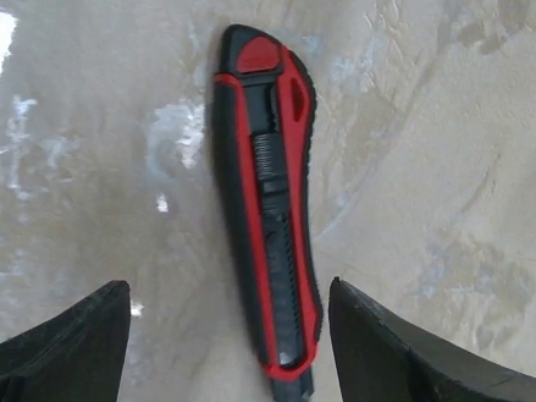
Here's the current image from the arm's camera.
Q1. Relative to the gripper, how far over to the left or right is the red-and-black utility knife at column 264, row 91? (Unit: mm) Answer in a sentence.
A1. The arm's lateral step to align the jaws with the red-and-black utility knife at column 264, row 91 is 13 mm right.

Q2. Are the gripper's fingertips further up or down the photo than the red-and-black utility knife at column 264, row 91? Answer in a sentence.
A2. The gripper's fingertips are further down in the photo.

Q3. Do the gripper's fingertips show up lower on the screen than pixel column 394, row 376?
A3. No.

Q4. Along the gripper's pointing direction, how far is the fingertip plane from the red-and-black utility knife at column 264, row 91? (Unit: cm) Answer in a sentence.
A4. Moving straight along its axis, the tool tip reaches the level of the red-and-black utility knife at column 264, row 91 after 7.4 cm.

